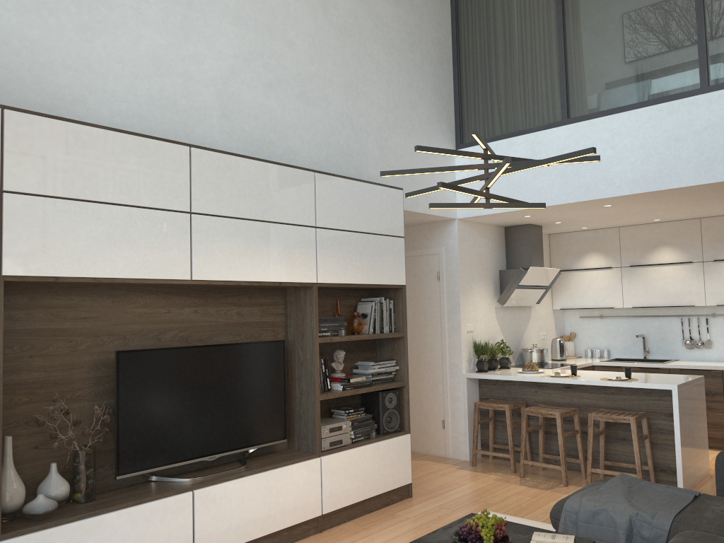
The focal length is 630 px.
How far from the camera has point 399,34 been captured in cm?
581

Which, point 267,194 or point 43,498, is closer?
point 43,498

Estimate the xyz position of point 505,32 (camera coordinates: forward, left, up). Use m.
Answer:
(6.08, -1.40, 2.32)

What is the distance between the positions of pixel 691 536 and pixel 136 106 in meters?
3.74

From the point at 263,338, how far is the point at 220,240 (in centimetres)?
91

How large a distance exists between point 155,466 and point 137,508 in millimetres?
323

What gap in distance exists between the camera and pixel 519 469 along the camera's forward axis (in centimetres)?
577

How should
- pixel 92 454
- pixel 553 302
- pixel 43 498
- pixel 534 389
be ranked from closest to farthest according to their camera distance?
pixel 43 498, pixel 92 454, pixel 534 389, pixel 553 302

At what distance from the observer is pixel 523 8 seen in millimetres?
5963

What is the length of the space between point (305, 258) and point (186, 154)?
1075 millimetres

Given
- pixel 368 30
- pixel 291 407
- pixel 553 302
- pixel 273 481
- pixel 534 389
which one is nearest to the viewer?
pixel 273 481

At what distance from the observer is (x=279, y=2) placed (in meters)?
4.71

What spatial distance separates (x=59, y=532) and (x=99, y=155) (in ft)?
6.09

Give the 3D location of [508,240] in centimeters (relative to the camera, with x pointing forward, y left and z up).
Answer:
(701, -164, 34)

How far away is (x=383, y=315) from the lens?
5028mm

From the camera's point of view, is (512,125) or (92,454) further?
(512,125)

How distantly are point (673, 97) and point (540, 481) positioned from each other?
3.35m

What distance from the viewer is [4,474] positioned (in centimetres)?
300

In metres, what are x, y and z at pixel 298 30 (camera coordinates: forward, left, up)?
(4.84, 0.49, 1.86)

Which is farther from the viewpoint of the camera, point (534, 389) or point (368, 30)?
point (534, 389)

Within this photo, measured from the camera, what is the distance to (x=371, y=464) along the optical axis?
464 centimetres

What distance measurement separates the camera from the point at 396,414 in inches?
195

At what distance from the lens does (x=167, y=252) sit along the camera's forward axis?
11.5 ft
